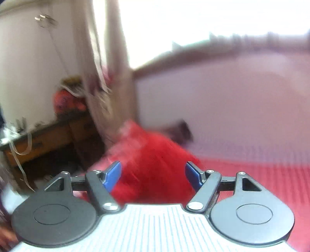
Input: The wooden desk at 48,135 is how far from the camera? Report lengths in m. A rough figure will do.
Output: 0.79 meters.
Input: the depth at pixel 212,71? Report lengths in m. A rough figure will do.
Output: 0.45 meters.
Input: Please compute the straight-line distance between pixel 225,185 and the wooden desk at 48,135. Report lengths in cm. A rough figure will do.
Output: 103 centimeters.
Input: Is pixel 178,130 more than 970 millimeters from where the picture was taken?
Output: No.
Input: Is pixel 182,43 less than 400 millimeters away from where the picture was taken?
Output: No.
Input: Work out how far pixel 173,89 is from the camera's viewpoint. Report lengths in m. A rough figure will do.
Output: 0.59 meters.
